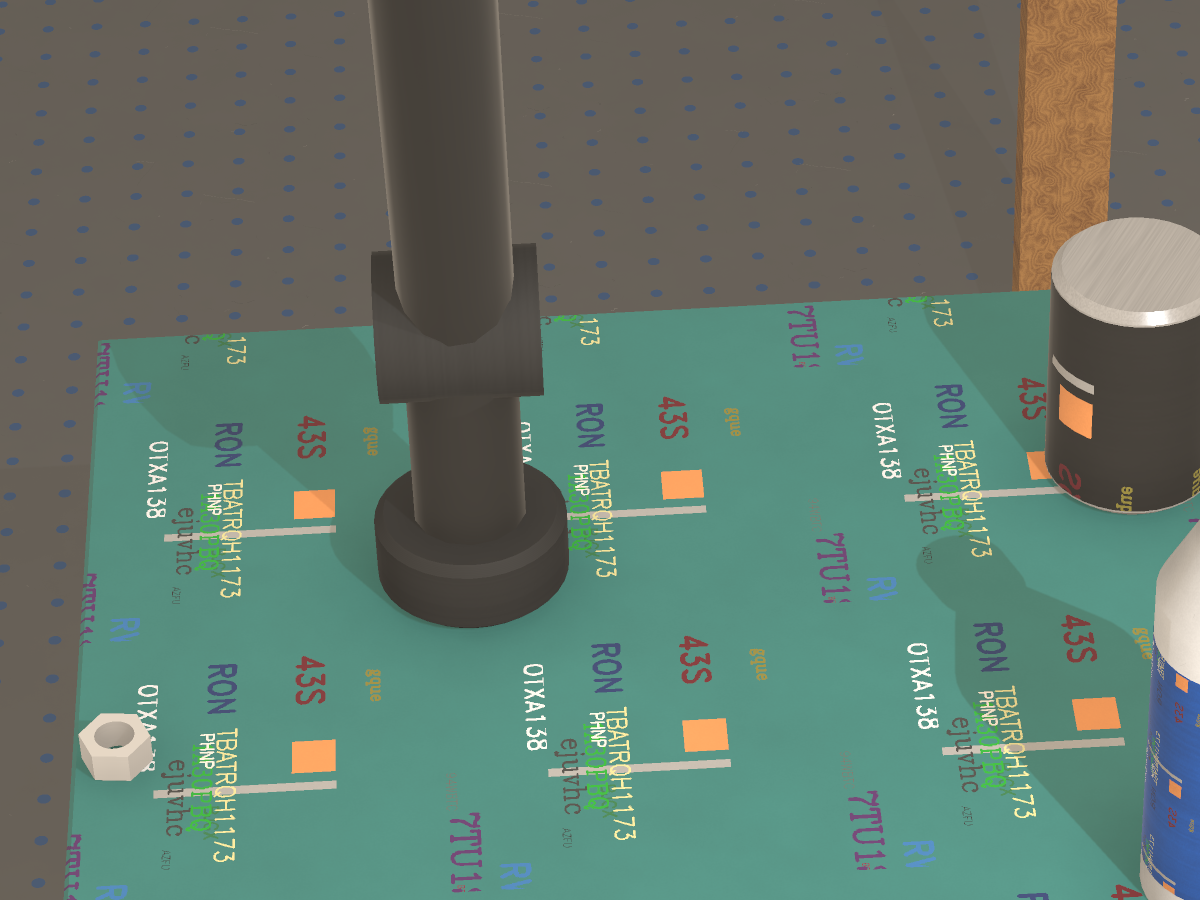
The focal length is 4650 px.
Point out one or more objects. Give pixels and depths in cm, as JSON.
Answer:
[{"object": "can", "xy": [1125, 366], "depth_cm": 194.6}]

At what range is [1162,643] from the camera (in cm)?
173.7

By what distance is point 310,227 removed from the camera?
3497 millimetres

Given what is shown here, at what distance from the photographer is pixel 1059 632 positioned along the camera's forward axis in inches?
76.54

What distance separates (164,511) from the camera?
6.639 ft

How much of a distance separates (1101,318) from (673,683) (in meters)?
0.234

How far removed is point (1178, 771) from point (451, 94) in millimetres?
375

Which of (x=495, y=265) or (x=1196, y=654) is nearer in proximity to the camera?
(x=1196, y=654)

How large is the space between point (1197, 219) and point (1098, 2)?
402 millimetres

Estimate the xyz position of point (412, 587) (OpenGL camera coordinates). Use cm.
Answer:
(-7.9, -5.8, -194.9)

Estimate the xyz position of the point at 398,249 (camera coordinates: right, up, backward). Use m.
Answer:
(-0.079, 0.079, -1.832)

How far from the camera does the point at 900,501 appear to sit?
201.3cm

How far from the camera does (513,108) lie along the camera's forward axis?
3609mm

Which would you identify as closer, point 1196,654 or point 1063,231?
point 1196,654

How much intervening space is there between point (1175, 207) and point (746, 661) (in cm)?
161.2

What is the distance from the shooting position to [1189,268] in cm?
195.3

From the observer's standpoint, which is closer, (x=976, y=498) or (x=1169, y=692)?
(x=1169, y=692)

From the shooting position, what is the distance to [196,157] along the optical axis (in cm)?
357.2
